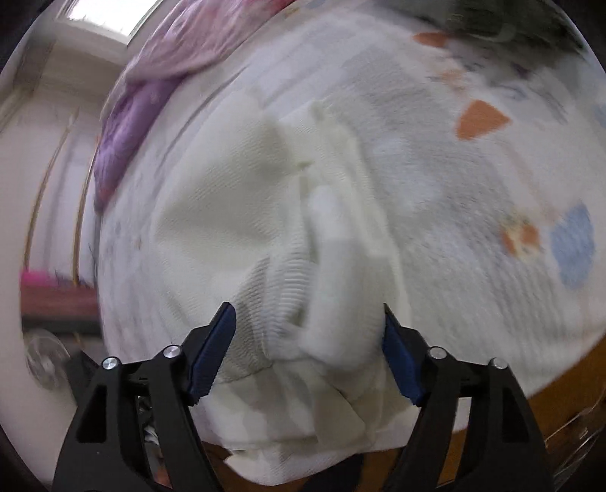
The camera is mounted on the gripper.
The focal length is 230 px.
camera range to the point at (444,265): 17.3 centimeters
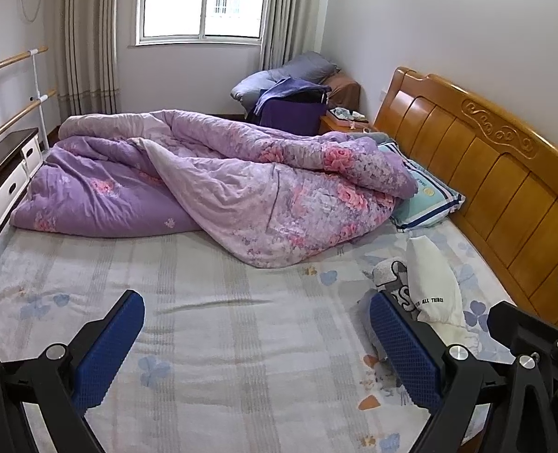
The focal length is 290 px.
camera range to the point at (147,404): 52.5 centimeters
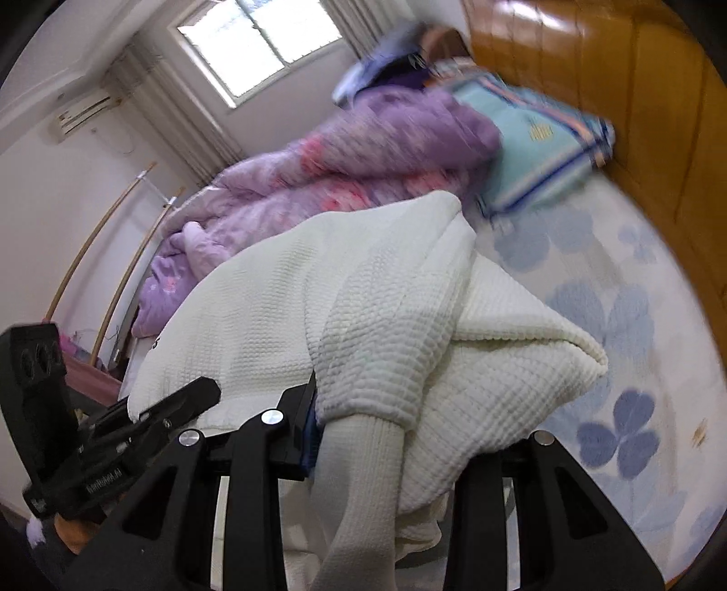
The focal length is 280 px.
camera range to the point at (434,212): 11.5 centimeters
